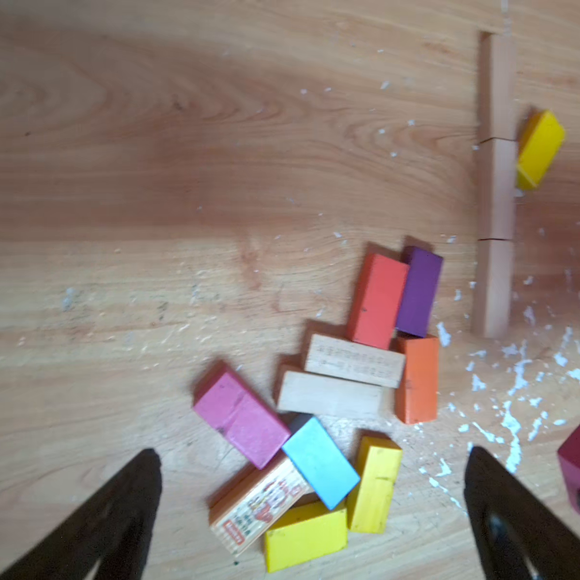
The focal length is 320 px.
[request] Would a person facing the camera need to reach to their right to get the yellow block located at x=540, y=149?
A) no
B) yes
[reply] A
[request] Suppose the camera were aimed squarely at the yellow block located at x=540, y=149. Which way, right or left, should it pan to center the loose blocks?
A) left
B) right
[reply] A
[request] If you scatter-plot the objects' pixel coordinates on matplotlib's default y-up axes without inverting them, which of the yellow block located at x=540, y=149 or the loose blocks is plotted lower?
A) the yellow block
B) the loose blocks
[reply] A
